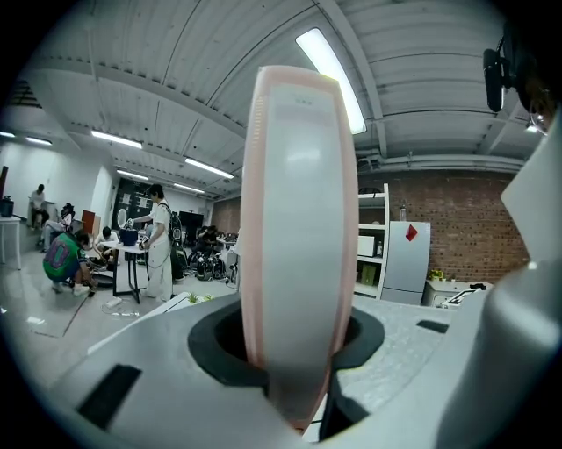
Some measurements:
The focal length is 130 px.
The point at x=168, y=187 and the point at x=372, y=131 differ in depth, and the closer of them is the point at x=372, y=131.
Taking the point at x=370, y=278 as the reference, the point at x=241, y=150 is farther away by 1.1 meters.
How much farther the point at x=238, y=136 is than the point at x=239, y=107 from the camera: 0.4 meters.
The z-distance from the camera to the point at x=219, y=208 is 6.2 meters.
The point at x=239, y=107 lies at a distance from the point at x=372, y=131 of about 2.1 meters.
